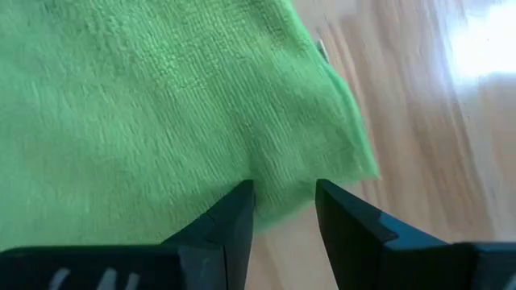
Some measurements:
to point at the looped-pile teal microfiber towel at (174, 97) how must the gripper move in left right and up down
4.5 centimetres left, then 3.7 centimetres up.
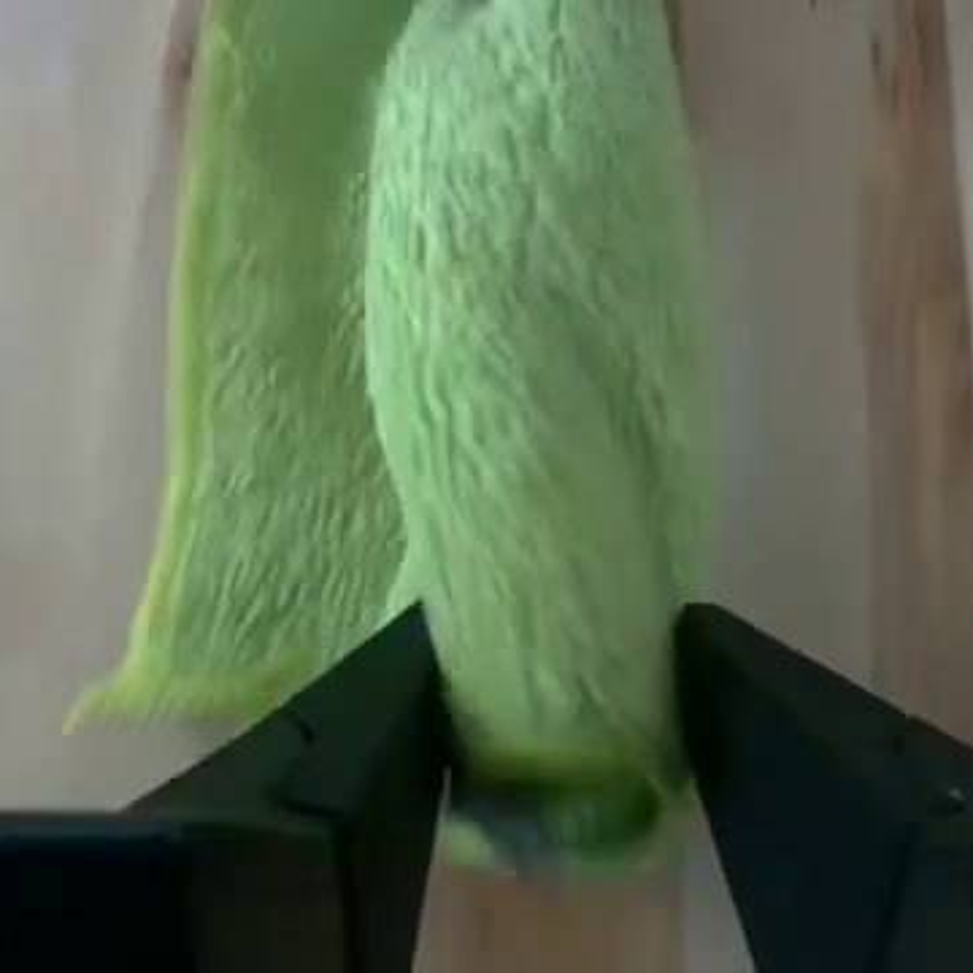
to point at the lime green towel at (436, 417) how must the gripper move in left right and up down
1.7 centimetres left, then 3.0 centimetres up.
